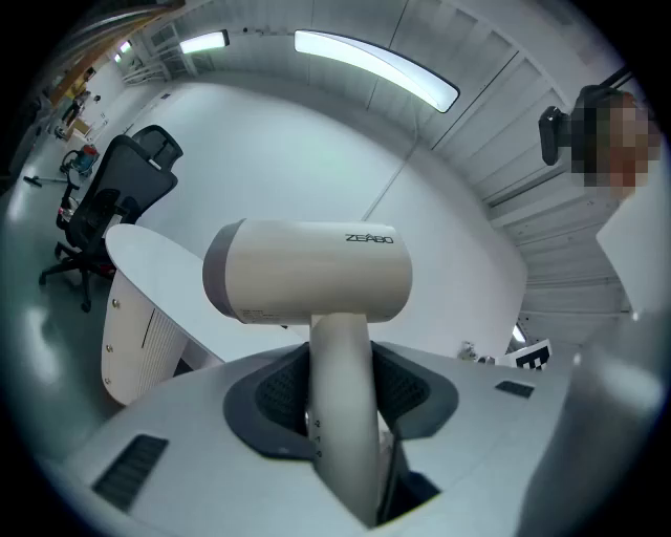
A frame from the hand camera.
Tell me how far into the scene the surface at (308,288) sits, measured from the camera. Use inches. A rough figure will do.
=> I'd estimate 4 inches.
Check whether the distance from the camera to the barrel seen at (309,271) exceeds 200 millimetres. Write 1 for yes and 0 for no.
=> 0
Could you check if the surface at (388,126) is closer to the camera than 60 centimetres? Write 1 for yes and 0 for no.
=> 0
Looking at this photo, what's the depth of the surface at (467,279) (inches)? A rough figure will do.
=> Maybe 39 inches.
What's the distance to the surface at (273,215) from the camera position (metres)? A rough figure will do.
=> I'd say 0.87 metres.
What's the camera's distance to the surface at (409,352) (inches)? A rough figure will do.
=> 3 inches or so.
